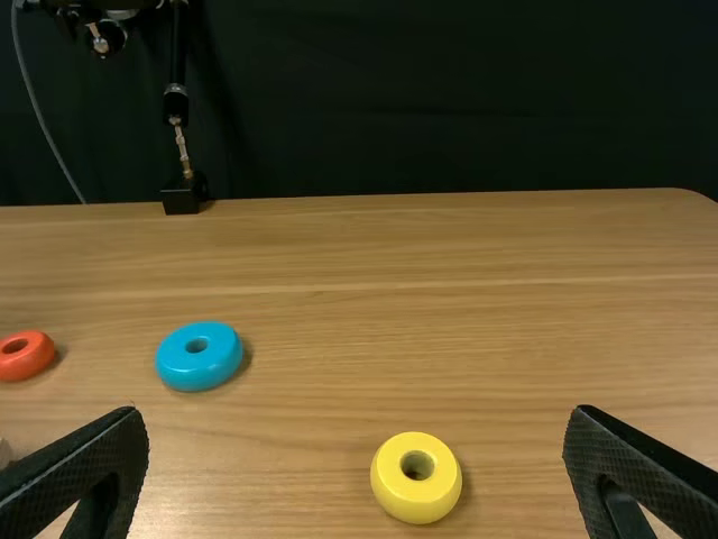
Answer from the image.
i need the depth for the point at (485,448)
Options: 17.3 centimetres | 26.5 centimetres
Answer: 26.5 centimetres
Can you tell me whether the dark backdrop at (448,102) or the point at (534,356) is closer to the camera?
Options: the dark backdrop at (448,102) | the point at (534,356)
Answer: the point at (534,356)
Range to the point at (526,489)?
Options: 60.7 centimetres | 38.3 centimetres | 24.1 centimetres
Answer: 24.1 centimetres
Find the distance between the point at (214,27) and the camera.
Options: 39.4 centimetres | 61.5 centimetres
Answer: 61.5 centimetres
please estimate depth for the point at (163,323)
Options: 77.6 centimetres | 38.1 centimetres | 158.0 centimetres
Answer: 38.1 centimetres
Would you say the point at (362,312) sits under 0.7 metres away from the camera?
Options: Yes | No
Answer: Yes
